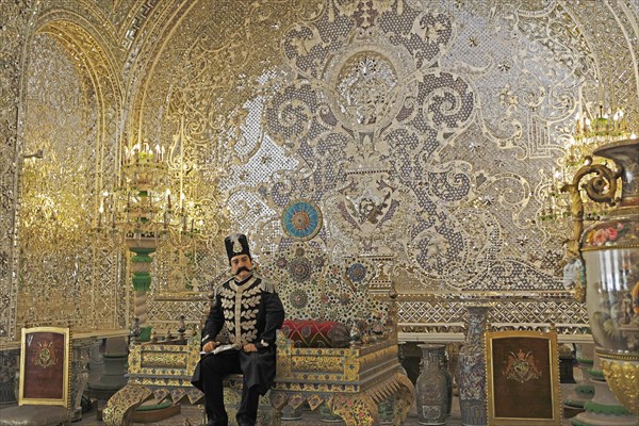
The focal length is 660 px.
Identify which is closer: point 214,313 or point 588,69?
point 214,313

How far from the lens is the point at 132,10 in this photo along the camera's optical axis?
28.0ft

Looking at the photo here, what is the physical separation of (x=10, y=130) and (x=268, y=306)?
134 inches

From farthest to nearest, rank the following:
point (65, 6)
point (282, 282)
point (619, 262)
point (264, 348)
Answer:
point (65, 6) > point (282, 282) > point (264, 348) > point (619, 262)

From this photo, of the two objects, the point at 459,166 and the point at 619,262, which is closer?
the point at 619,262

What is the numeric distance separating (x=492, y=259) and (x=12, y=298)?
5229 millimetres

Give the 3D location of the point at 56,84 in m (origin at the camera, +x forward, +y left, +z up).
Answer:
(8.00, 3.20, 1.57)

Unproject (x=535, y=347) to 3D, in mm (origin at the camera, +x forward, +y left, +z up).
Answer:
(5152, -1694, -1058)

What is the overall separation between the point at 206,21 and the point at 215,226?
2.84 metres

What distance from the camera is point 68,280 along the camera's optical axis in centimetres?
801

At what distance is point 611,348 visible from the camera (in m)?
3.48

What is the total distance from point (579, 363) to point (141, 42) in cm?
670

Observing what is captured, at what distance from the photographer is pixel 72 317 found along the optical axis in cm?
802

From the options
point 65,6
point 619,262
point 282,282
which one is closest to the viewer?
point 619,262

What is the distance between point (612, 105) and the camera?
293 inches

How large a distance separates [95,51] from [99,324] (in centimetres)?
346

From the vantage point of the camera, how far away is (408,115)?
27.3 ft

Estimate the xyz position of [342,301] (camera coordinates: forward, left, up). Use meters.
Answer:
(5.56, -0.19, -0.75)

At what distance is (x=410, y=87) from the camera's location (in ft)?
27.4

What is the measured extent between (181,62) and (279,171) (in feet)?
7.03

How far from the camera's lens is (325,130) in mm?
8625

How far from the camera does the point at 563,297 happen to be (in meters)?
7.52

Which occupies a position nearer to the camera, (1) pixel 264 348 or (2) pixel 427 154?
(1) pixel 264 348
